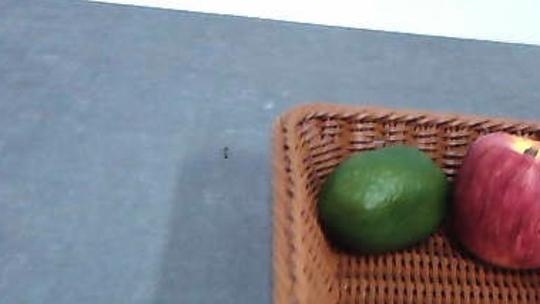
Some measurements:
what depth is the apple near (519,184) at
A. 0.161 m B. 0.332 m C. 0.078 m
B
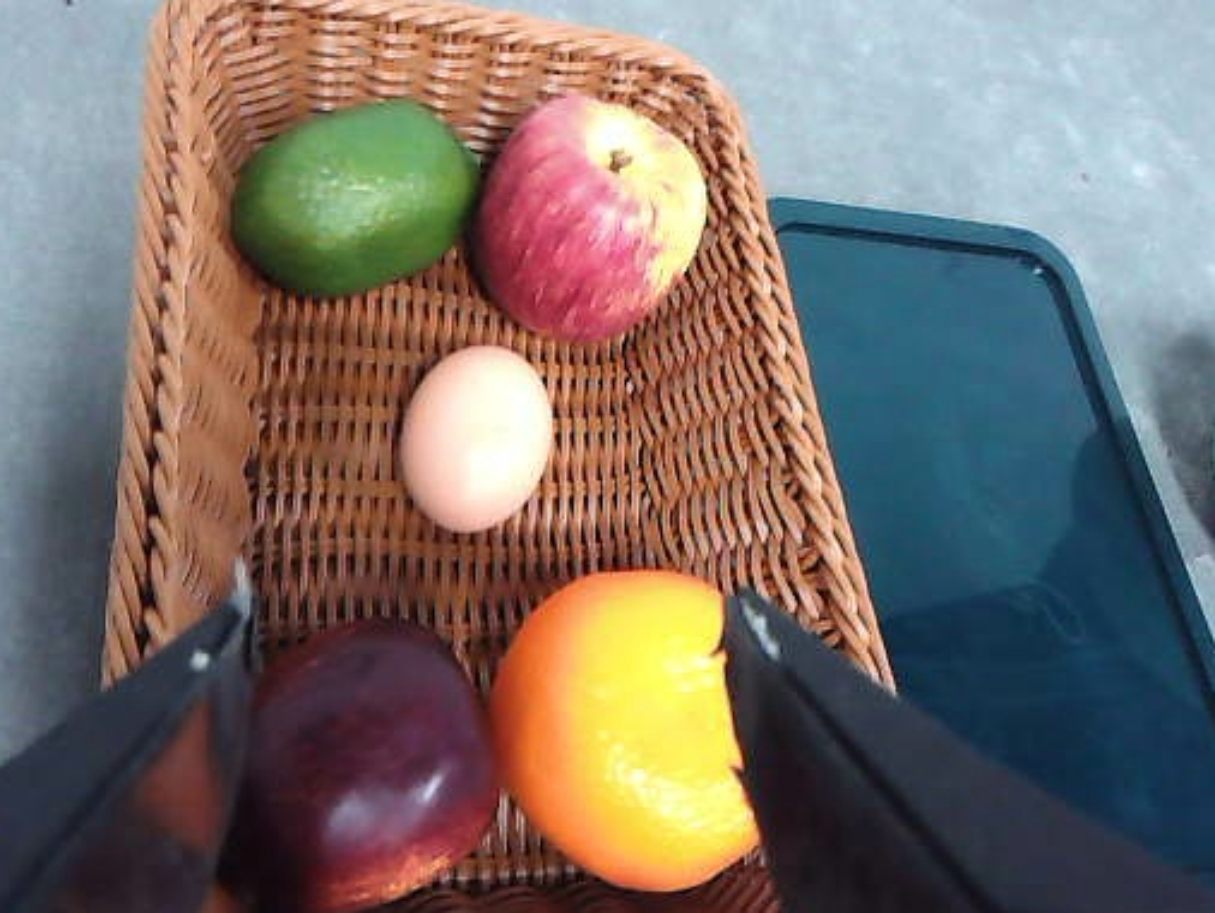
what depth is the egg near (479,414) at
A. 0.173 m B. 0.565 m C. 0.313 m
C
